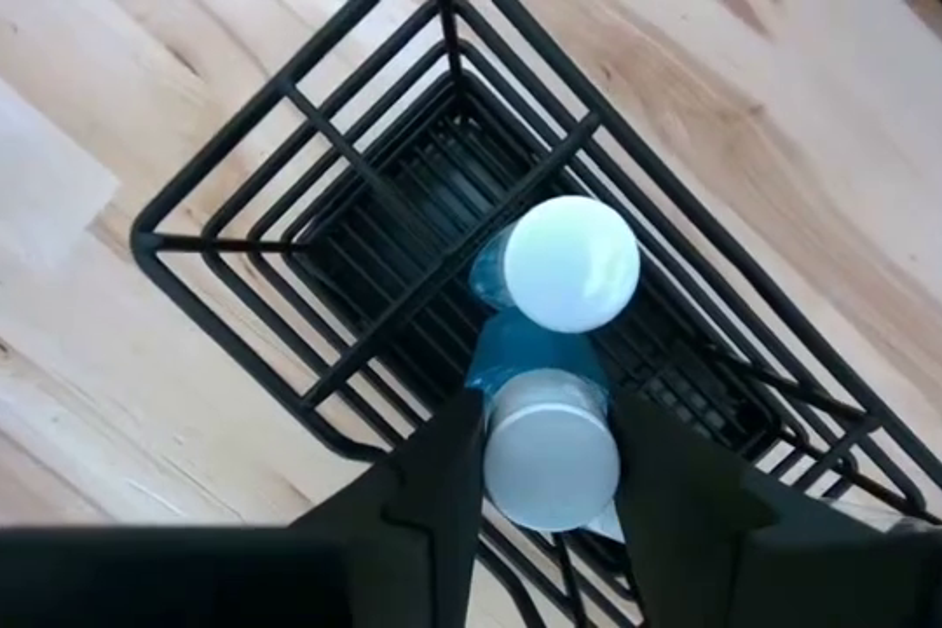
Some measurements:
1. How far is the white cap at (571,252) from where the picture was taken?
It's about 3.6 inches away.
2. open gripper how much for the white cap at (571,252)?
Probably around 0.9 inches.
